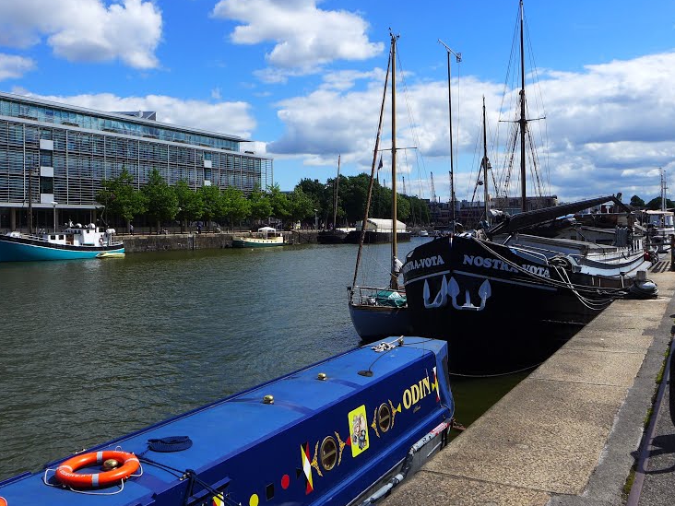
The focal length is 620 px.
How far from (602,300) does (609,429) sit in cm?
1261

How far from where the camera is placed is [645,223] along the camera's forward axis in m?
54.8

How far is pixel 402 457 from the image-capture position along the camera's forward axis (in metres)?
7.80

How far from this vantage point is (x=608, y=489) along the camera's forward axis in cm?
486

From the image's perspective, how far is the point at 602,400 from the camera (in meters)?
7.20

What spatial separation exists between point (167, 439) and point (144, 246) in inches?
2920

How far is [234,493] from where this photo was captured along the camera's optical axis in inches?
208

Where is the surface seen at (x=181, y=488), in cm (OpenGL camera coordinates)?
(-118, -178, -478)

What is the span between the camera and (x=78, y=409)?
45.8 ft

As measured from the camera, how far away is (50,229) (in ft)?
264

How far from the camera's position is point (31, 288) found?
1431 inches

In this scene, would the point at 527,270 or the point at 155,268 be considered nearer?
the point at 527,270

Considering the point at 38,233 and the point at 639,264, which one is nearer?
the point at 639,264

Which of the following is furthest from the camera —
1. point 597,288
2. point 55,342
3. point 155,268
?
point 155,268

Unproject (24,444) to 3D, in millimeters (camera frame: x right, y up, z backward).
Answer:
(-5906, -3621, -12046)

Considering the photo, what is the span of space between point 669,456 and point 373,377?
336cm

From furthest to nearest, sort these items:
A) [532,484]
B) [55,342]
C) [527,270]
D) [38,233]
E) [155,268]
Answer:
[38,233] > [155,268] > [55,342] > [527,270] > [532,484]

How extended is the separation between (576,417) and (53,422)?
426 inches

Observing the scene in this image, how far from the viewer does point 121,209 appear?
266ft

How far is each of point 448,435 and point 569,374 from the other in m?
2.17

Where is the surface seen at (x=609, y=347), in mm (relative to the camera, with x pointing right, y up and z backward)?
(4583, -1596, -10248)

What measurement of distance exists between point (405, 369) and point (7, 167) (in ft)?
258
